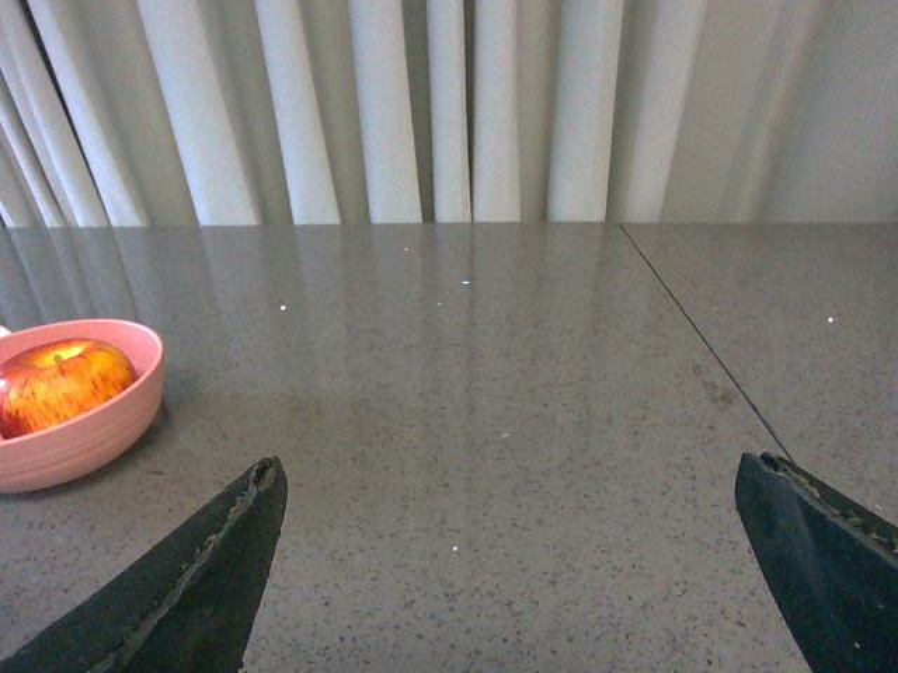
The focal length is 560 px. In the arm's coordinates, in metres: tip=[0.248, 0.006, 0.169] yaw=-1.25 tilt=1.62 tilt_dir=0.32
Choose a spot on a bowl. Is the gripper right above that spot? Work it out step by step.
Bowl: pixel (51, 456)
Where the gripper would land: below the image
Gap right in the image ≈ -0.198 m
Gap up in the image ≈ 0.127 m
Image right, in the arm's axes = (cos(yaw), sin(yaw)) = (cos(-1.25), sin(-1.25)) = (0.315, -0.949)
Image up, in the arm's axes = (-sin(yaw), cos(yaw)) = (0.949, 0.315)
Move = gap right × image right + gap up × image up = -0.198 × (0.315, -0.949) + 0.127 × (0.949, 0.315) = (0.058, 0.228) m
New position = tip + move = (0.248, 0.006) + (0.058, 0.228) = (0.306, 0.234) m
Distance to move = √(0.058² + 0.228²) = 0.235 m
Lined up (within 0.02 m)? 0.235 ≥ 0.02, so no
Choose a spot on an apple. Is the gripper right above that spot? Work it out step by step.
Apple: pixel (54, 382)
Where the gripper would land: below the image
Gap right in the image ≈ -0.216 m
Gap up in the image ≈ 0.165 m
Image right, in the arm's axes = (cos(yaw), sin(yaw)) = (cos(-1.25), sin(-1.25)) = (0.315, -0.949)
Image up, in the arm's axes = (-sin(yaw), cos(yaw)) = (0.949, 0.315)
Move = gap right × image right + gap up × image up = -0.216 × (0.315, -0.949) + 0.165 × (0.949, 0.315) = (0.089, 0.257) m
New position = tip + move = (0.248, 0.006) + (0.089, 0.257) = (0.337, 0.263) m
Distance to move = √(0.089² + 0.257²) = 0.272 m
Lined up (within 0.02 m)? 0.272 ≥ 0.02, so no
